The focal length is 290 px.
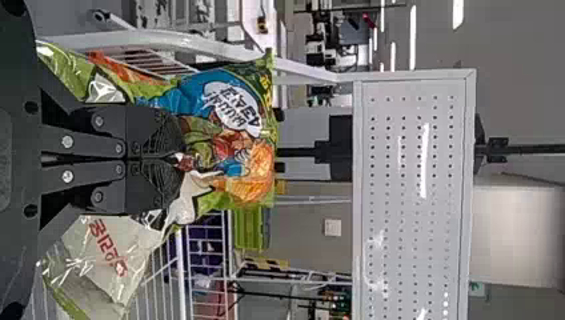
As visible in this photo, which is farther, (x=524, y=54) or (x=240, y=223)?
(x=524, y=54)

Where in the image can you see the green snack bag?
[256,156]

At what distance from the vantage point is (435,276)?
1.632 feet

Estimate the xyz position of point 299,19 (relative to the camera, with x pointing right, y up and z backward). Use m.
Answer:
(0.404, 3.421, -7.047)

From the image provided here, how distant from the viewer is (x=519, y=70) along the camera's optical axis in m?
2.353

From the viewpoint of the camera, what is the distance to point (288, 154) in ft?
4.742

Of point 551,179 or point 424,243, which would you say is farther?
point 551,179

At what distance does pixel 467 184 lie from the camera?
0.475 meters

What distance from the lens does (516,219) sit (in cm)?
193.7

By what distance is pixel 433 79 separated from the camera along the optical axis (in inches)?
18.47

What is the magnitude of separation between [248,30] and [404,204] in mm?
1220

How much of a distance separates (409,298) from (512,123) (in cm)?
255.1

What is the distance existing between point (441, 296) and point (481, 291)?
10.391 ft

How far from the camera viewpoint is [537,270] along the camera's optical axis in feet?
6.333

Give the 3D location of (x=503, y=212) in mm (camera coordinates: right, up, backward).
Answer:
(1505, -368, -1951)

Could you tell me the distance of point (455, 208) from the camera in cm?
48.1

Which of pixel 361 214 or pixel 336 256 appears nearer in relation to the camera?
pixel 361 214

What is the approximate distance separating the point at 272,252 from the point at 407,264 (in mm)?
1912
